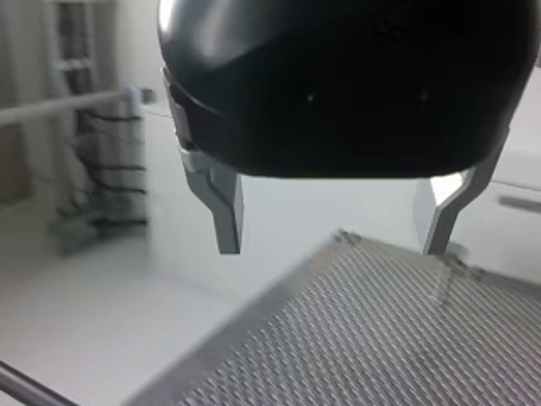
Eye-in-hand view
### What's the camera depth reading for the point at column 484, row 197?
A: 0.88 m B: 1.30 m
B

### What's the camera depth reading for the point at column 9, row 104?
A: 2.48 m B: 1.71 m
A

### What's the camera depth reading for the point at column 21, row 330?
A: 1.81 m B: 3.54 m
A

